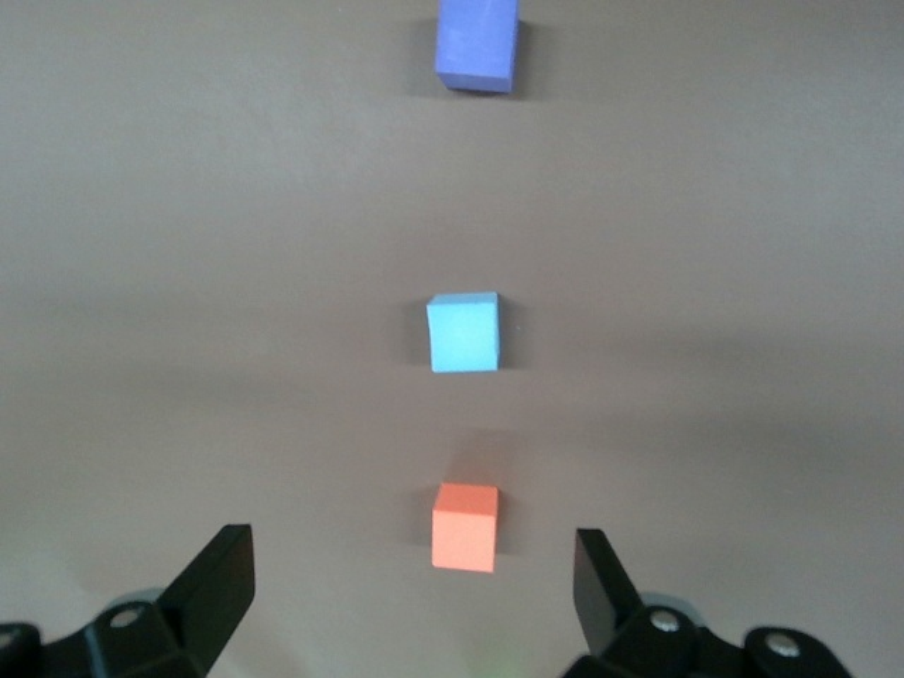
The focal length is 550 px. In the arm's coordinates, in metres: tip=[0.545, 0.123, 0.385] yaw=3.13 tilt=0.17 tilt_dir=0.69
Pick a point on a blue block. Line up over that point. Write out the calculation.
Blue block: pixel (464, 331)
Where the gripper would land: (487, 326)
Offset right in the picture ≈ -0.020 m
Offset up in the picture ≈ -0.004 m
Picture right, in the arm's axes = (cos(yaw), sin(yaw)) = (cos(3.13), sin(3.13)) = (-1.000, 0.012)
Picture up, in the arm's axes = (-sin(yaw), cos(yaw)) = (-0.012, -1.000)
Move = offset right × picture right + offset up × picture up = -0.020 × (-1.000, 0.012) + (-0.004) × (-0.012, -1.000) = (0.020, 0.004) m
Target = tip + move = (0.545, 0.123) + (0.020, 0.004) = (0.565, 0.127) m
Length of the move = √(0.020² + 0.004²) = 0.02040 m
Already lined up (within 0.02 m)? 0.02040 ≥ 0.02, so no
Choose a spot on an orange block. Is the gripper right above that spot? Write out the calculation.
Orange block: pixel (466, 526)
Where the gripper would land: (487, 326)
Offset right in the picture ≈ -0.020 m
Offset up in the picture ≈ -0.200 m
Picture right, in the arm's axes = (cos(yaw), sin(yaw)) = (cos(3.13), sin(3.13)) = (-1.000, 0.012)
Picture up, in the arm's axes = (-sin(yaw), cos(yaw)) = (-0.012, -1.000)
Move = offset right × picture right + offset up × picture up = -0.020 × (-1.000, 0.012) + (-0.200) × (-0.012, -1.000) = (0.022, 0.200) m
Target = tip + move = (0.545, 0.123) + (0.022, 0.200) = (0.567, 0.323) m
Length of the move = √(0.022² + 0.200²) = 0.201 m
Lined up (within 0.02 m)? 0.201 ≥ 0.02, so no
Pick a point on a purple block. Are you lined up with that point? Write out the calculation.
Purple block: pixel (478, 44)
Where the gripper would land: (487, 326)
Offset right in the picture ≈ -0.007 m
Offset up in the picture ≈ 0.227 m
Picture right, in the arm's axes = (cos(yaw), sin(yaw)) = (cos(3.13), sin(3.13)) = (-1.000, 0.012)
Picture up, in the arm's axes = (-sin(yaw), cos(yaw)) = (-0.012, -1.000)
Move = offset right × picture right + offset up × picture up = -0.007 × (-1.000, 0.012) + 0.227 × (-0.012, -1.000) = (0.004, -0.227) m
Target = tip + move = (0.545, 0.123) + (0.004, -0.227) = (0.549, -0.104) m
Length of the move = √(0.004² + (-0.227)²) = 0.227 m
Lined up (within 0.02 m)? 0.227 ≥ 0.02, so no
